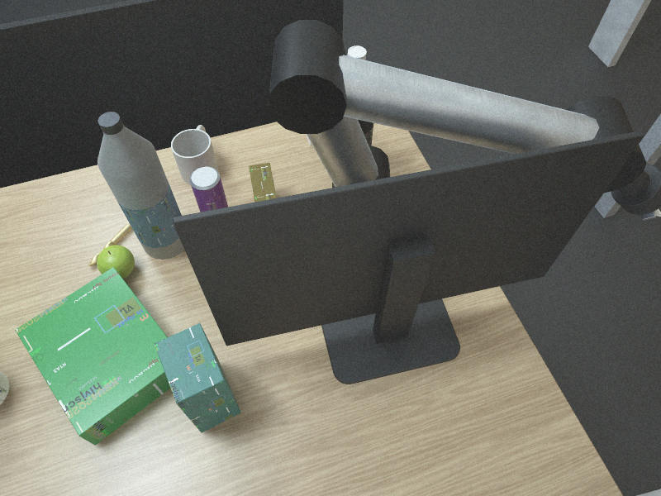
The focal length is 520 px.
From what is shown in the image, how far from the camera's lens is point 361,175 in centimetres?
80.3

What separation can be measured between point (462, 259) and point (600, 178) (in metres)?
0.206

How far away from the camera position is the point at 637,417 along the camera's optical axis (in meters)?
1.752

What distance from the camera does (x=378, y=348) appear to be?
87.6 centimetres

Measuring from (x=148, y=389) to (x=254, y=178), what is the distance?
40.9 centimetres

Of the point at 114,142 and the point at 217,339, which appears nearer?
the point at 114,142

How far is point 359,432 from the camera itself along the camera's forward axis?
2.665 ft

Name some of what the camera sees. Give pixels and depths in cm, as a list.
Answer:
- monitor [392,251]: 66.0 cm
- box [197,378]: 69.3 cm
- can [208,189]: 90.5 cm

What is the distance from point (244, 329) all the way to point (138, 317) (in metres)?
0.197

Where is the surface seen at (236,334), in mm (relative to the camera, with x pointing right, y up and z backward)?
(-141, -129, -783)

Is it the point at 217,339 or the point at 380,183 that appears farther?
the point at 217,339

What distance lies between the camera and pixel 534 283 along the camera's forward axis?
6.642 ft

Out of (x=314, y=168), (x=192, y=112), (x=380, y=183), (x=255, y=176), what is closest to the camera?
(x=380, y=183)

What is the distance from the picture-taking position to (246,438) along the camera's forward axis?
0.807 m

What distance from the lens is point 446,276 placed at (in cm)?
78.8

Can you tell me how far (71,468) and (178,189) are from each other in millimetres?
538

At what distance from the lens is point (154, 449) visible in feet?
2.617

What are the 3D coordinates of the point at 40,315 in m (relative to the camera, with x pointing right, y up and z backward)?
(-0.470, -0.109, -0.848)
